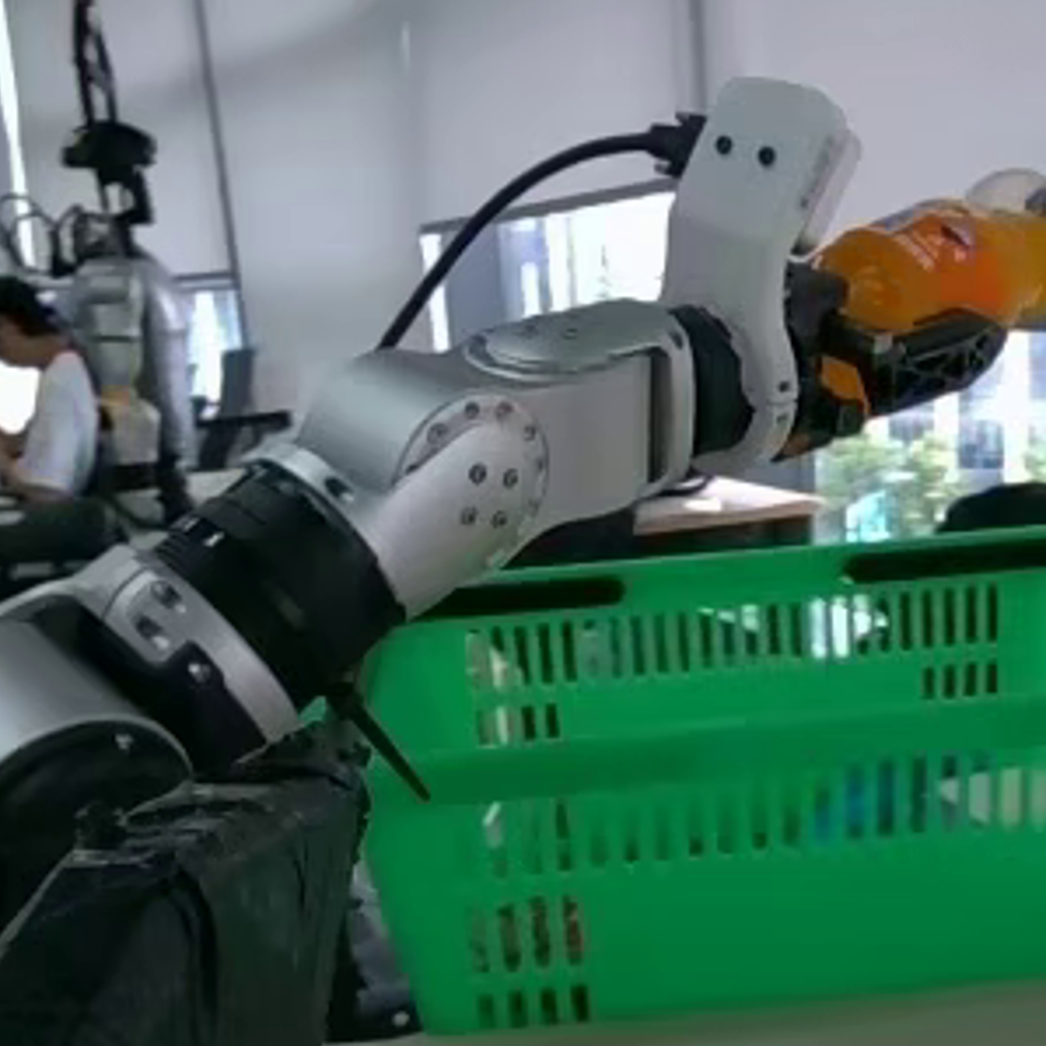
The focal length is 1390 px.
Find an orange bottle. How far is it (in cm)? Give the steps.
Location: (995, 253)
Edges: (948, 200), (996, 320)
Apparent span = sqrt((996 - 948)^2 + (320 - 200)^2) = 129 px
True span ≈ 4.4 cm
Distance from the camera = focal length * true span / apparent span = 1390 * 4.4 / 129 = 47.4 cm
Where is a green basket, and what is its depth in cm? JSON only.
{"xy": [694, 848], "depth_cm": 52.4}
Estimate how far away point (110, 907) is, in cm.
7.1
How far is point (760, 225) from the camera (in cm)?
38.8
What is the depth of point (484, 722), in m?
0.750
